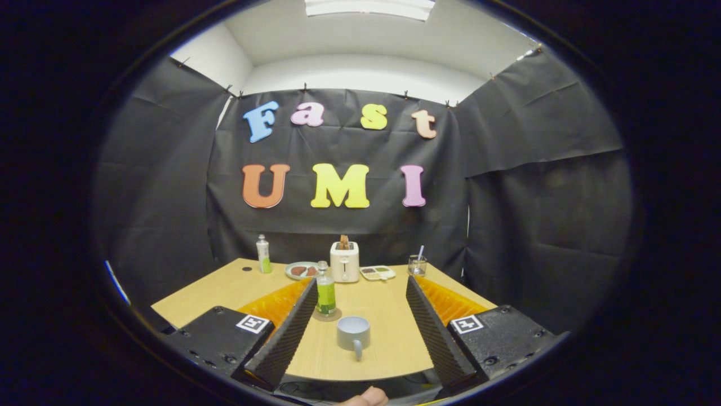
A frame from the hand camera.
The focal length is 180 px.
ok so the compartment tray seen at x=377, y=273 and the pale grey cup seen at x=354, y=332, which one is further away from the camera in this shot The compartment tray.
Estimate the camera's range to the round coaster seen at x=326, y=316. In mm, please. 447 millimetres.
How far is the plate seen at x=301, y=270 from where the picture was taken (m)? 0.813 metres.
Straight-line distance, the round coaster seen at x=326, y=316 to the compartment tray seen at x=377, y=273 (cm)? 40.2 centimetres.
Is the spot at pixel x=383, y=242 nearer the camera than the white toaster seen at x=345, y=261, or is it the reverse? The white toaster seen at x=345, y=261.
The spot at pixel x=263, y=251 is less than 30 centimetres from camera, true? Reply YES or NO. NO.
